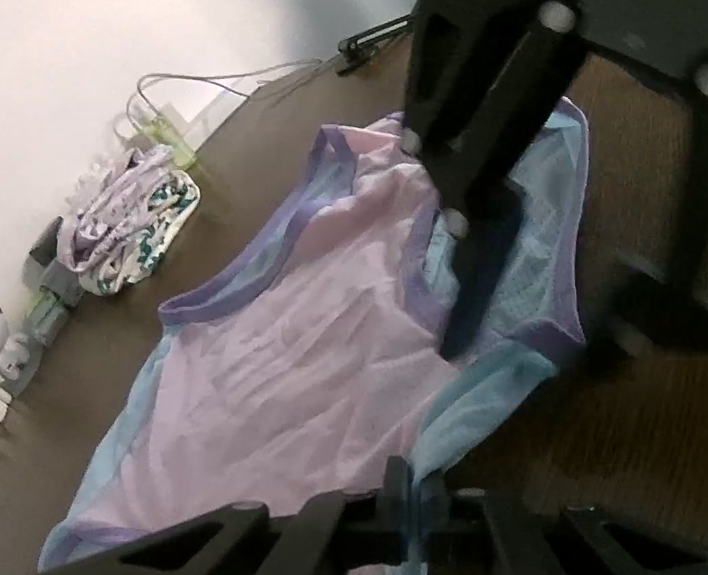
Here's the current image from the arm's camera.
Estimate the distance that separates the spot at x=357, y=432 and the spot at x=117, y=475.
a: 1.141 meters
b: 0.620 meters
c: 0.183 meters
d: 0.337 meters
c
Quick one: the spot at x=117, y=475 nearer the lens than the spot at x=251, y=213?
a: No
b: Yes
b
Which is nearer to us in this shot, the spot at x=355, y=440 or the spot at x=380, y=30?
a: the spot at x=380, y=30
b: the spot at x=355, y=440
b
